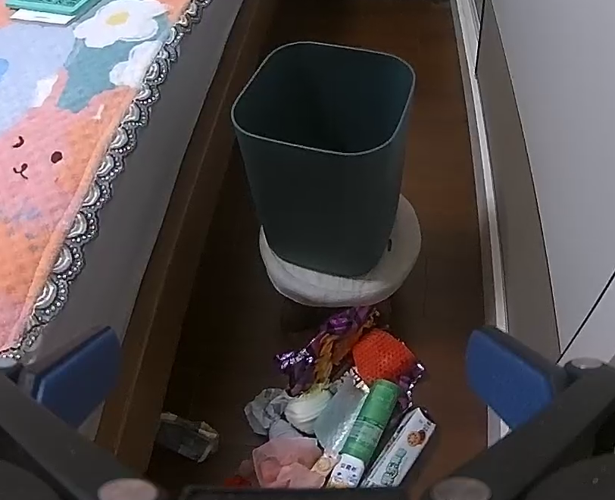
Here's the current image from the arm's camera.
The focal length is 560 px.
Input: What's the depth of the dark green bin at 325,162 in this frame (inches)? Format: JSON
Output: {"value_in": 26.0}
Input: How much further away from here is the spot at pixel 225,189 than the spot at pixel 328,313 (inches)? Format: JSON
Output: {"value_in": 8.8}
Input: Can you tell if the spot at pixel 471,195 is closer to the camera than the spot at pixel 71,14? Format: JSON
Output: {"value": false}
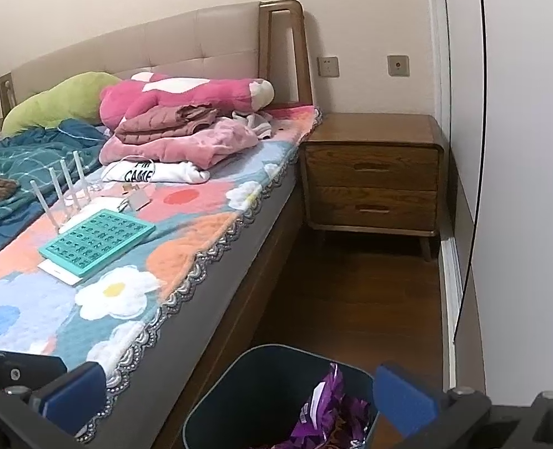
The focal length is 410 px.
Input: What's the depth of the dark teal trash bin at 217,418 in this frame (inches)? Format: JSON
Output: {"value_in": 20.6}
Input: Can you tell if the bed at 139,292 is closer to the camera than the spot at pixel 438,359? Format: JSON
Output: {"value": true}
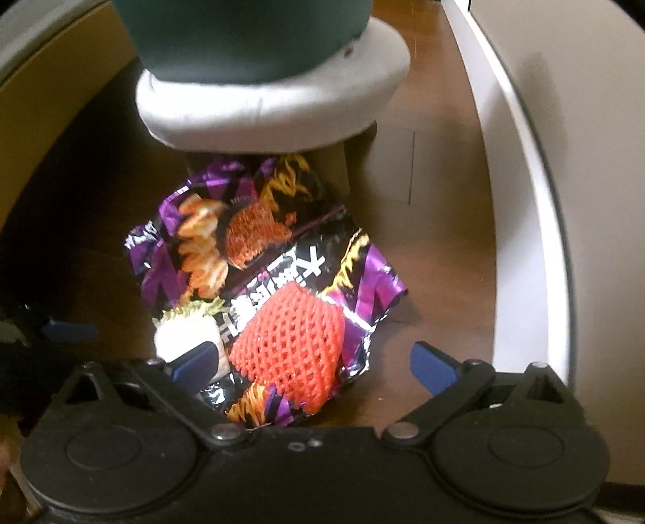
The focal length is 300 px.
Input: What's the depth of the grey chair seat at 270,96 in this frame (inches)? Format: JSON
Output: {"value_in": 6.7}
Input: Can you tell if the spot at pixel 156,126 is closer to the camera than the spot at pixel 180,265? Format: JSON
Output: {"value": true}
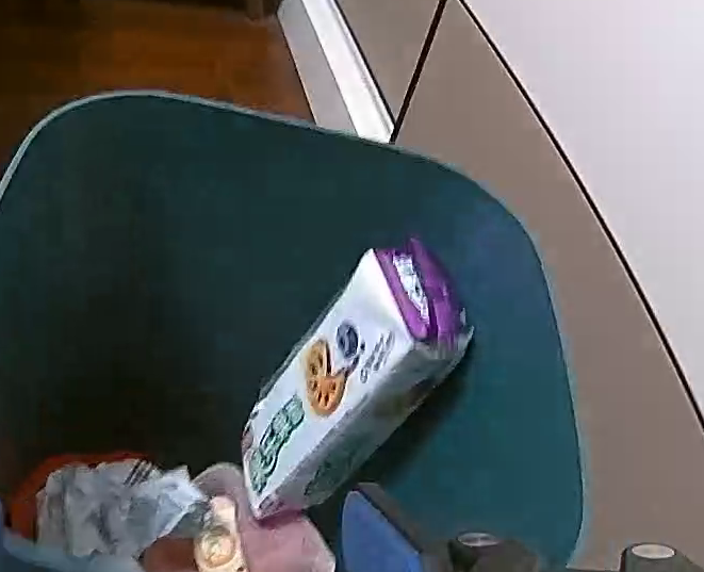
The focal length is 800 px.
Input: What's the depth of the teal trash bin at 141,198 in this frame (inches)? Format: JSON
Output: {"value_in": 14.2}
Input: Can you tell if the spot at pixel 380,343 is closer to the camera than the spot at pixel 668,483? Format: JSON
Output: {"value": true}
